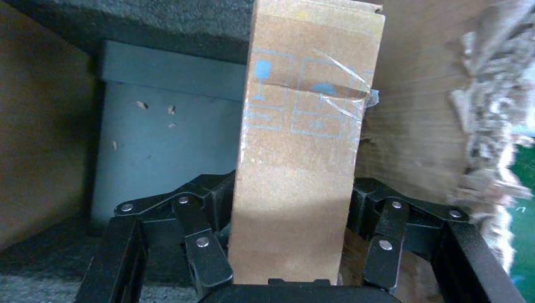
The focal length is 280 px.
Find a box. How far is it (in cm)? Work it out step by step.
Pixel: (317, 38)
Opposite edges: (240, 136), (357, 149)
Apparent size = sqrt((357 - 240)^2 + (149 - 136)^2) = 118 px
Real size ≈ 5.1 cm
Depth = focal length * real size / apparent size = 280 * 5.1 / 118 = 12.1 cm
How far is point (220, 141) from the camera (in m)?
0.336
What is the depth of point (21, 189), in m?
0.267
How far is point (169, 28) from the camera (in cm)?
24.7
